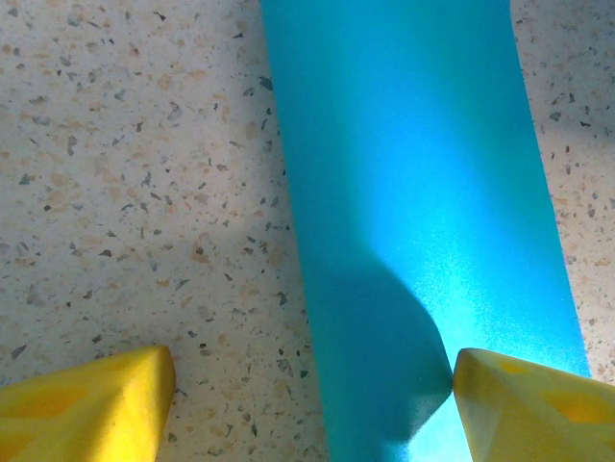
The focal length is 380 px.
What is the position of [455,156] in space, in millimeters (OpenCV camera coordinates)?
(41, -21, 105)

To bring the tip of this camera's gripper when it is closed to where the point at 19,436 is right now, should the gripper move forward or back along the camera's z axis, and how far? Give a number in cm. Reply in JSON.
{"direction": "back", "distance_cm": 3.4}

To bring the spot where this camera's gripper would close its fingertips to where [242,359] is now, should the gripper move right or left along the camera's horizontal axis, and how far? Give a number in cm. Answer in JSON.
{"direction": "left", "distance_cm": 1.9}

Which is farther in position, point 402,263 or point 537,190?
point 537,190

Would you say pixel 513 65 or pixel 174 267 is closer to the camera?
pixel 174 267

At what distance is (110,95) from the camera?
0.099m

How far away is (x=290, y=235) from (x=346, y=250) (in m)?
0.020

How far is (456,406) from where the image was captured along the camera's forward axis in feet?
0.330

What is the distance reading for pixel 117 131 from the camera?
0.323 feet

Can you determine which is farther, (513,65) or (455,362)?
(513,65)

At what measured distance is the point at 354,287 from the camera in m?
0.090

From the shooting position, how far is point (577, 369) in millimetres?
110

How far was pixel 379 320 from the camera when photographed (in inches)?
3.55

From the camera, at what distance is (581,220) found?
12.5 centimetres

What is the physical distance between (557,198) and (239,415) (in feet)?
0.394

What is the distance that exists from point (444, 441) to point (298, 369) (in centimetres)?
4.3

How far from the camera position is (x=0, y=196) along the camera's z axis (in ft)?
0.302

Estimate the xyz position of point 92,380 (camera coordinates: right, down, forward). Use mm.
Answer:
(-43, 30, 73)

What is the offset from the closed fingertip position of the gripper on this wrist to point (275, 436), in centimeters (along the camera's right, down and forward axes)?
(-1.0, 2.1, 0.7)

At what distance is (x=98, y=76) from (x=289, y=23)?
54mm

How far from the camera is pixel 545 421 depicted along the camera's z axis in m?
0.060

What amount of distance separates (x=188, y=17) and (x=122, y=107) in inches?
1.26

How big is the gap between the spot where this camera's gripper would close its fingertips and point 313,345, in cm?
1.0

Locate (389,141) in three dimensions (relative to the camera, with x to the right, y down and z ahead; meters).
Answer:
(0.022, -0.023, 0.098)

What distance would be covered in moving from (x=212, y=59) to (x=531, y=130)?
99mm
